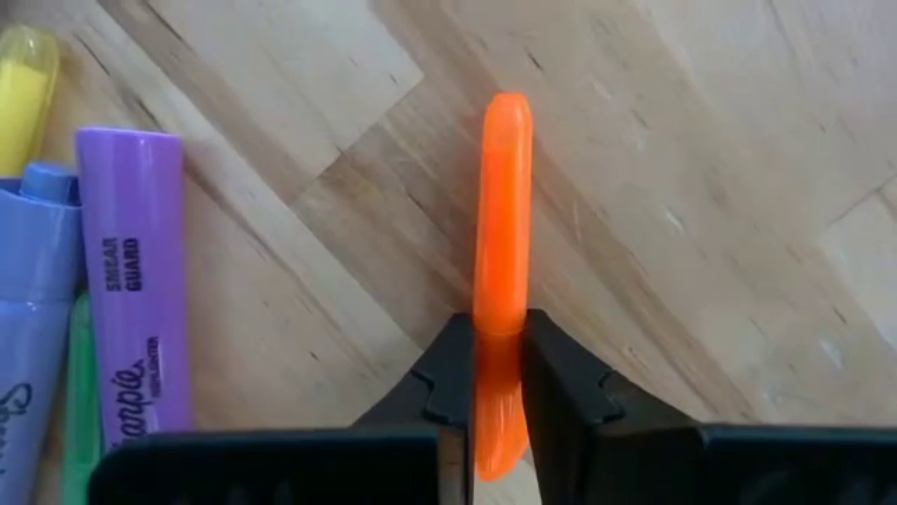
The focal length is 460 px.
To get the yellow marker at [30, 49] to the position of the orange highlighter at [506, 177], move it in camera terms 9 centimeters to the right, 3 centimeters down and 1 centimeter back.
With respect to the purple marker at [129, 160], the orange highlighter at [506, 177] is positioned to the right in the frame.
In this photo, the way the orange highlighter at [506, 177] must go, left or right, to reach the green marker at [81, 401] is left.
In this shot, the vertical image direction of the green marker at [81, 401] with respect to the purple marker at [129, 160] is down.
